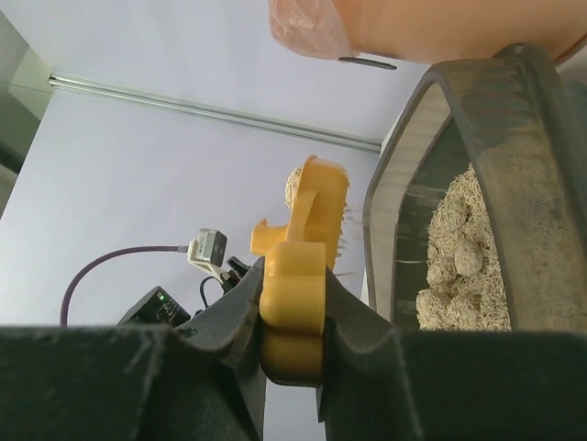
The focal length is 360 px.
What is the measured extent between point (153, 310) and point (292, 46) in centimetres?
29.5

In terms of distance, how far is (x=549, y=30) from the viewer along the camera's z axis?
248mm

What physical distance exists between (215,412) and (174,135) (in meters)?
1.000

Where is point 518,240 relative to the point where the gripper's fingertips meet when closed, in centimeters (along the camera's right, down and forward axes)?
(10.8, -0.9, 2.0)

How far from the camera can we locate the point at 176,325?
0.396m

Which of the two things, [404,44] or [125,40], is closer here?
[404,44]

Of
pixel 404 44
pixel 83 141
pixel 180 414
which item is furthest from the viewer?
pixel 83 141

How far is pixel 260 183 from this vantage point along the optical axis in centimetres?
95.8

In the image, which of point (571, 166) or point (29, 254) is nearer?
point (571, 166)

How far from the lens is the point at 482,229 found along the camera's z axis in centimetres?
34.5

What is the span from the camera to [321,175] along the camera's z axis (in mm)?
220

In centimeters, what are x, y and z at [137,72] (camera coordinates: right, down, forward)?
(-40.0, -38.2, 89.8)

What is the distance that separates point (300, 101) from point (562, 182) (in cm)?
77.3

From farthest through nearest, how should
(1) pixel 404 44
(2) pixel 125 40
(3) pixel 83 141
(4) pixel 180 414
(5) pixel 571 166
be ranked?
(3) pixel 83 141 > (2) pixel 125 40 > (1) pixel 404 44 > (5) pixel 571 166 > (4) pixel 180 414

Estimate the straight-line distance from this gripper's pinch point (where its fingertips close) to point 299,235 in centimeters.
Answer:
3.9

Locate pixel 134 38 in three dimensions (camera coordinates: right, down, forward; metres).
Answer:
(-0.355, -0.407, 0.780)

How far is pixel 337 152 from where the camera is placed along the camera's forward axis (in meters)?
1.001

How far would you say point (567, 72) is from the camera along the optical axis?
0.249 metres

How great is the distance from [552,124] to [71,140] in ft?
3.503

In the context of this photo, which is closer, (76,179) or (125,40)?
(125,40)

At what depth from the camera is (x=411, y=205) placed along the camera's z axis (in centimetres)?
43.1

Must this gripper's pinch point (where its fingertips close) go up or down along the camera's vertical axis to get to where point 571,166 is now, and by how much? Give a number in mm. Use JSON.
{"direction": "up", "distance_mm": 45}

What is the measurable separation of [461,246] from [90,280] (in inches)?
33.21

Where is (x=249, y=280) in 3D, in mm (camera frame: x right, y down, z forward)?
(-14, 18, 113)

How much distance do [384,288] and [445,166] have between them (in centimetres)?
14.9

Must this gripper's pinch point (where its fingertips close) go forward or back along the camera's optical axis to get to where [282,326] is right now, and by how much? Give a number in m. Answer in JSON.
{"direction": "back", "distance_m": 0.054}

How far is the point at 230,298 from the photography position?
0.322ft
